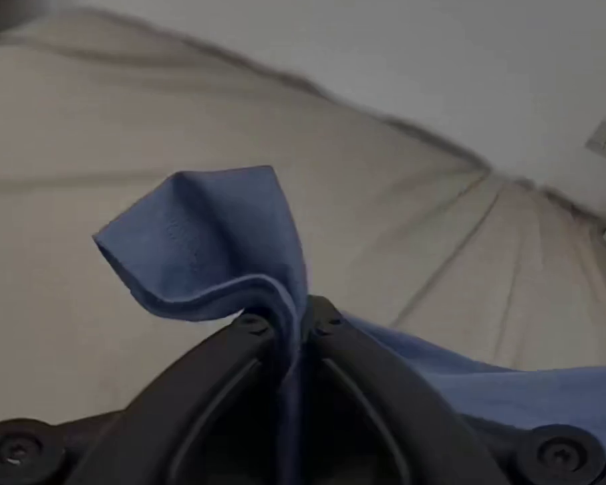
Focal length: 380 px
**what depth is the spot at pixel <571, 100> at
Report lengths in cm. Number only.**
84.9

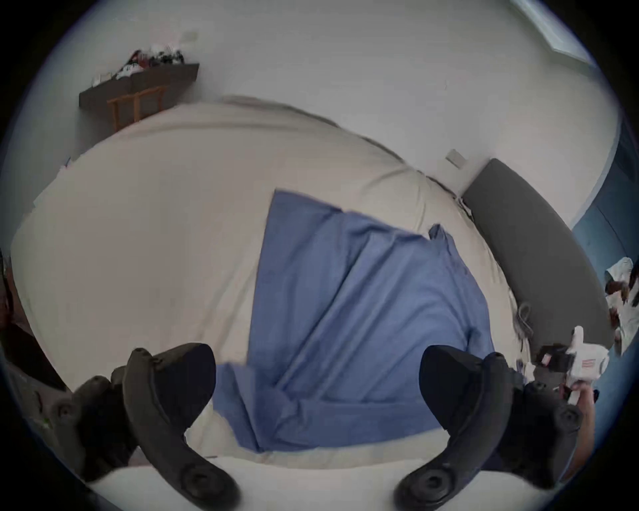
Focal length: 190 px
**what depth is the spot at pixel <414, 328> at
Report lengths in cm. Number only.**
32.4

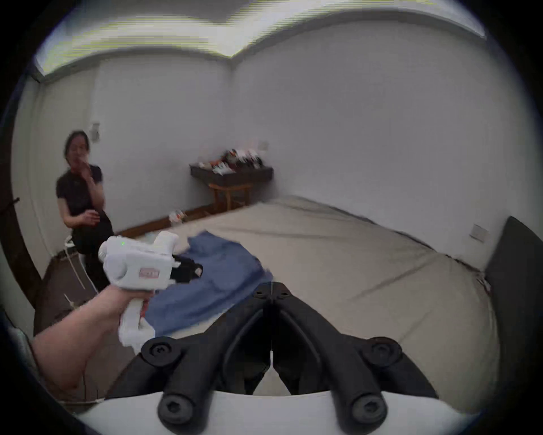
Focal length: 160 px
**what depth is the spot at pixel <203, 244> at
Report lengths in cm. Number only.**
71.0

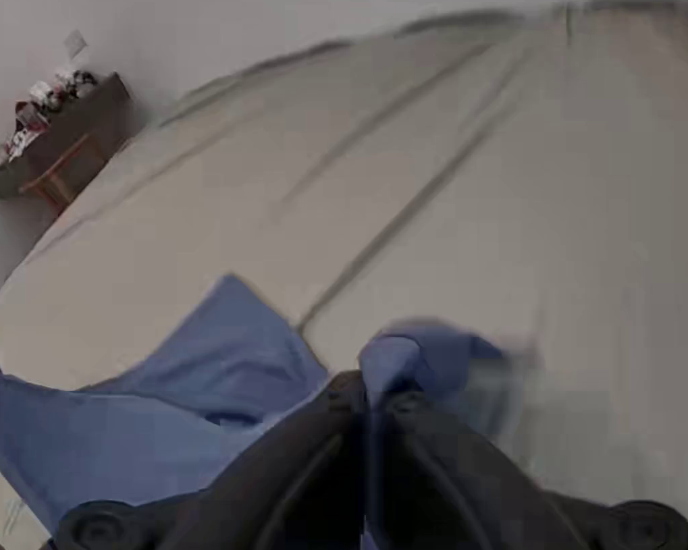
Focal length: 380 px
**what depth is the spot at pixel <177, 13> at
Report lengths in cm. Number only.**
113.4

